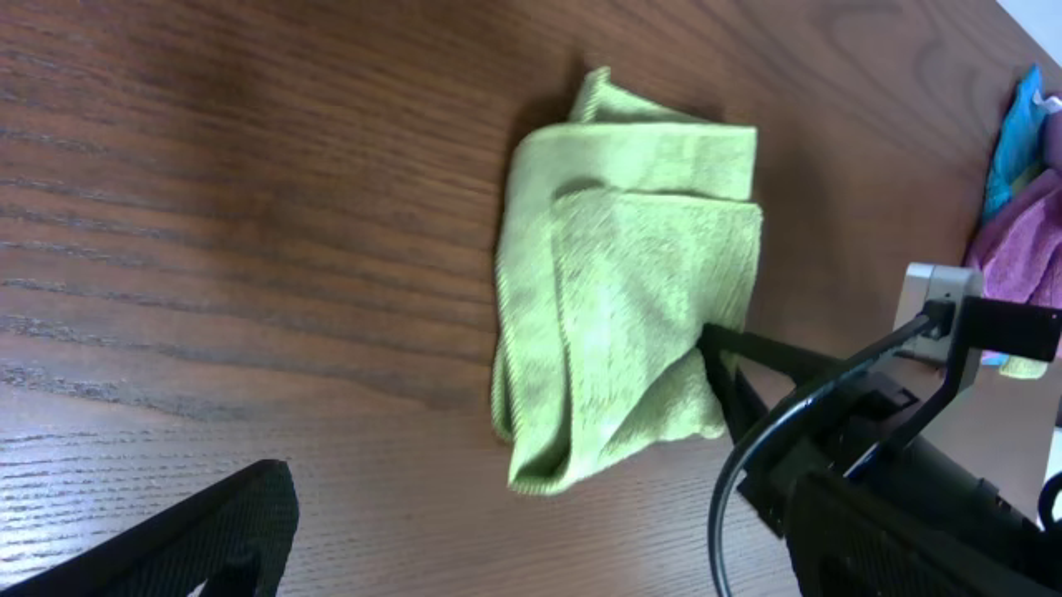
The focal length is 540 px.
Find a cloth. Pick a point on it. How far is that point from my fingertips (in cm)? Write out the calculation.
Where the fingertips would meet: at (530, 489), depth ≈ 9.5 cm
Cloth: at (628, 246), depth ≈ 26.0 cm
Forward = object depth - fingertip depth = 26.0 - 9.5 = 16.5 cm
Right of the fingertips ≈ 4.5 cm
Down from the fingertips ≈ -5.9 cm
Straight-line distance = √(forward² + right² + down²) = √(16.5² + 4.5² + (-5.9)²) = 18.1 cm
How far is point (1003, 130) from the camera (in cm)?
51.5
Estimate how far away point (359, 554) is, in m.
0.219
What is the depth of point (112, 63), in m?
0.158
